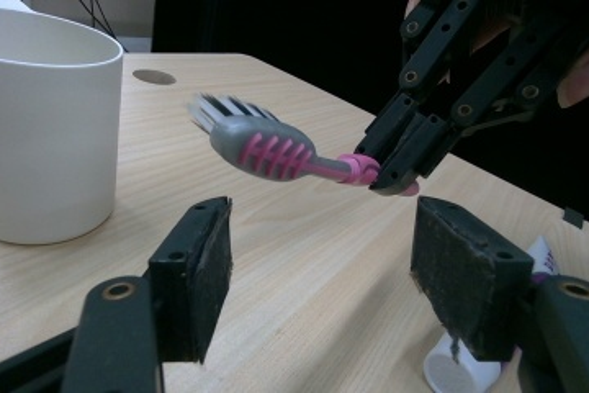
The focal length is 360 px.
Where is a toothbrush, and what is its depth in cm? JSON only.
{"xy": [259, 143], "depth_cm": 7.6}
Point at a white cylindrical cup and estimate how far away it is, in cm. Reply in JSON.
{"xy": [30, 149], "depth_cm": 14.9}
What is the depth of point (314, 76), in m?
1.217
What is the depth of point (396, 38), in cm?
102.0
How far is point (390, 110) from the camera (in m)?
0.153
